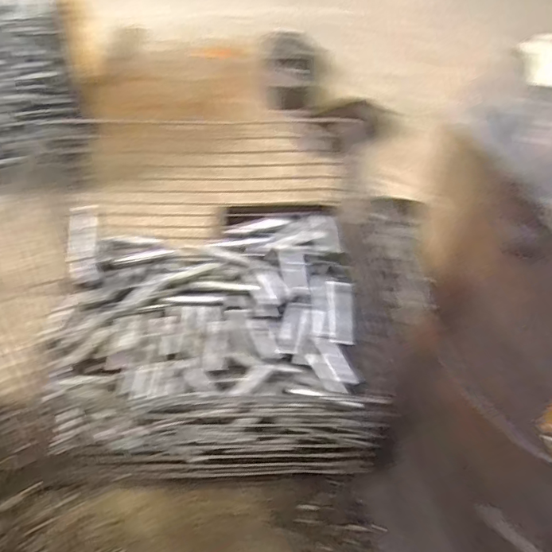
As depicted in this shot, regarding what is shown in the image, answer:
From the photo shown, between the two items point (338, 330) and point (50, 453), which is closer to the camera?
point (50, 453)

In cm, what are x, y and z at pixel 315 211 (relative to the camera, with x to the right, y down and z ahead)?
(12.8, -21.1, 162.8)

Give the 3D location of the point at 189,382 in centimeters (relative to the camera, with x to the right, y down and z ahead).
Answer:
(-26.5, 32.8, 147.1)

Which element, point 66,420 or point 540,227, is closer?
point 540,227

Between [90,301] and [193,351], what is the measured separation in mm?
383

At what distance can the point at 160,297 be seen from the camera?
5.266 ft

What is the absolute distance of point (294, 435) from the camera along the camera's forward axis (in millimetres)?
1285

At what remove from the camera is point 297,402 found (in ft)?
4.17

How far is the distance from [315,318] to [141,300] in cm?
57.9

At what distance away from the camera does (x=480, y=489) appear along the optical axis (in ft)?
3.11

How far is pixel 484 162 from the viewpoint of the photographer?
41.41 inches

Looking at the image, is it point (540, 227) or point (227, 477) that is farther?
point (227, 477)

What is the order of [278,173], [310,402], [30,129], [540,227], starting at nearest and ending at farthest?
[540,227], [310,402], [278,173], [30,129]

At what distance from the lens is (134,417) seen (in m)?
1.34

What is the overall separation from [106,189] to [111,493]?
1.01 m

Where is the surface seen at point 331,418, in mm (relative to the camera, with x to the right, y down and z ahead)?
(140, 366, 1250)

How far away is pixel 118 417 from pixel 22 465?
27.3cm

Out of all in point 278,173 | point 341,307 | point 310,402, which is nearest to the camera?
point 310,402

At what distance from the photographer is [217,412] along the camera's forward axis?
1311mm

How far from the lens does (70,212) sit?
1.59 m

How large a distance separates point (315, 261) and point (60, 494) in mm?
1008

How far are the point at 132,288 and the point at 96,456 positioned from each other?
0.54m

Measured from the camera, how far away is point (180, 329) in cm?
159.0
